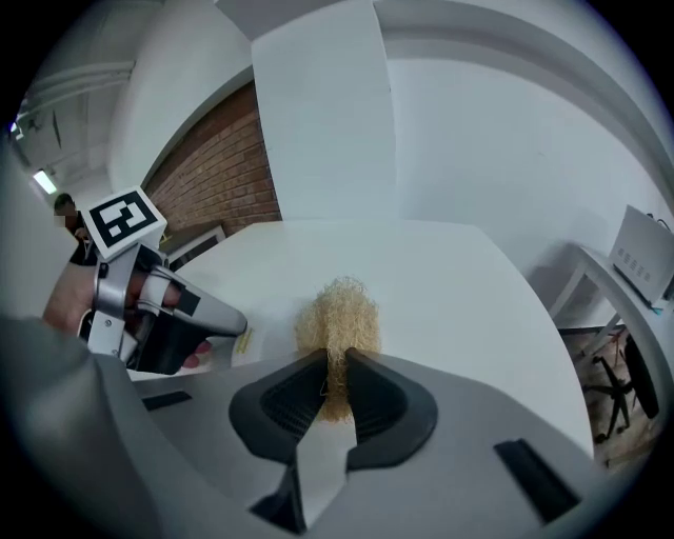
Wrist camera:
Input: Compare the depth of the spot at (343, 320) and the spot at (218, 162); which is closer to the camera?
Output: the spot at (343, 320)
Input: How far away from the viewer does the spot at (424, 331) sit?
Output: 15.3 cm
Input: Point to the scrubber, then give the depth in centimeters.
Output: (339, 314), 11.0 cm
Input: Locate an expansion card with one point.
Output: not in frame
